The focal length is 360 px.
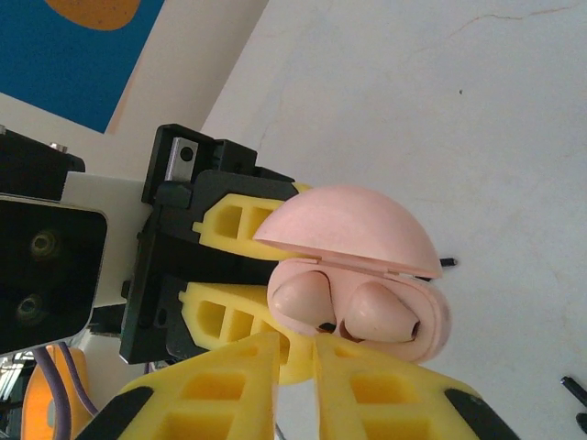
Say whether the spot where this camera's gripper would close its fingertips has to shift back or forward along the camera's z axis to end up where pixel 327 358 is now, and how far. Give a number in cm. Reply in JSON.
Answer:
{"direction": "back", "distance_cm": 1.9}

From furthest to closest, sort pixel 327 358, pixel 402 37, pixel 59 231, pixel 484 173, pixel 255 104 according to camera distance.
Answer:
pixel 255 104, pixel 402 37, pixel 484 173, pixel 59 231, pixel 327 358

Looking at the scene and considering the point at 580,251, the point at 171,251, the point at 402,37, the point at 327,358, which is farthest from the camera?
the point at 402,37

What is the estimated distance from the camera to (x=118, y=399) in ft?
0.20

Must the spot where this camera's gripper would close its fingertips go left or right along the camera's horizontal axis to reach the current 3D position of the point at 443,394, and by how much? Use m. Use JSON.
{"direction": "right", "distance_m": 0.025}

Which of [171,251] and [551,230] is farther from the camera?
[551,230]

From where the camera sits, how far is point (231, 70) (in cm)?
69.3

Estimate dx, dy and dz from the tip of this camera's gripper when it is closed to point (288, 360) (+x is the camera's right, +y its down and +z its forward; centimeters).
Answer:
(-0.2, 0.7, 0.9)

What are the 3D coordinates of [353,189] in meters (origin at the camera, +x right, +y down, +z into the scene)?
(0.014, -0.007, 0.082)

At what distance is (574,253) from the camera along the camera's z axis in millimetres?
217

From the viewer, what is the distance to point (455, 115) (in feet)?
0.98

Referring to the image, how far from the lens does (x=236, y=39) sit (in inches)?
26.64

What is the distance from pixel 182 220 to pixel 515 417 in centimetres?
23.0

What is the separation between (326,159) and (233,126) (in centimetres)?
23.1

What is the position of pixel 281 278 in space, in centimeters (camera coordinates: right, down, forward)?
(-0.3, 1.7, 10.0)

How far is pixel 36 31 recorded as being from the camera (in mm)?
527

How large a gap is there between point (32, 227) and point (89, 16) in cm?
60.3

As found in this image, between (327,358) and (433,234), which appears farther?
(433,234)

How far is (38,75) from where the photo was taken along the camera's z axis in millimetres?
552

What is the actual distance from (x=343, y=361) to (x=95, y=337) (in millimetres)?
805

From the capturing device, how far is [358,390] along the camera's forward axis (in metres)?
0.07

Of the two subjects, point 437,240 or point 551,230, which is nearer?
point 551,230

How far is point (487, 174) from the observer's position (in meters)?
0.27

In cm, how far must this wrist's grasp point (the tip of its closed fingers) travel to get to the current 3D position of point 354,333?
1.8

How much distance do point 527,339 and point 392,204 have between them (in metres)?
0.20

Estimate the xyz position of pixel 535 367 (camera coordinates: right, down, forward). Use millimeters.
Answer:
(148, 90, 216)

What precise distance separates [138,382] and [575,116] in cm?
29.3
